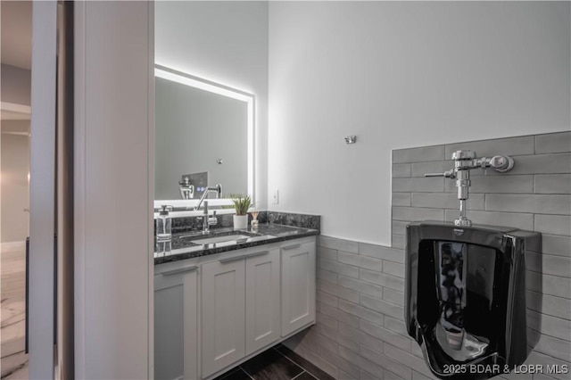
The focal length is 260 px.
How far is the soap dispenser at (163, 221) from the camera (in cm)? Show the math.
Edges: (163, 205), (163, 241)
True span ≈ 22.2 cm
Span in pixels = 241 - 205 = 36 px
Distance from the camera = focal length * true span / span in pixels = 260 * 22.2 / 36 = 160.3 cm
